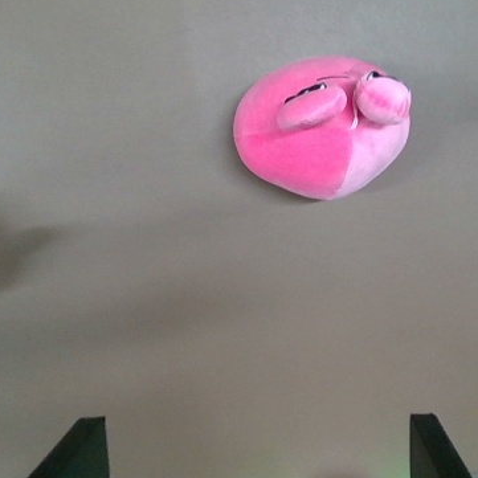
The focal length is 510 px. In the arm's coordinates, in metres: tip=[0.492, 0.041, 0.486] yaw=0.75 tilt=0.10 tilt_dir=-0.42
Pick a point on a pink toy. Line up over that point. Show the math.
Pink toy: pixel (321, 125)
Going straight down, the gripper lands at: (264, 202)
Gap right in the image ≈ 0.058 m
Gap up in the image ≈ 0.095 m
Image right, in the arm's axes = (cos(yaw), sin(yaw)) = (cos(0.75), sin(0.75)) = (0.732, 0.682)
Image up, in the arm's axes = (-sin(yaw), cos(yaw)) = (-0.682, 0.732)
Move = gap right × image right + gap up × image up = 0.058 × (0.732, 0.682) + 0.095 × (-0.682, 0.732) = (-0.022, 0.109) m
Target = tip + move = (0.492, 0.041) + (-0.022, 0.109) = (0.470, 0.150) m
Distance to move = √((-0.022)² + 0.109²) = 0.111 m
Lined up before the move (within 0.02 m)? 0.111 ≥ 0.02, so no
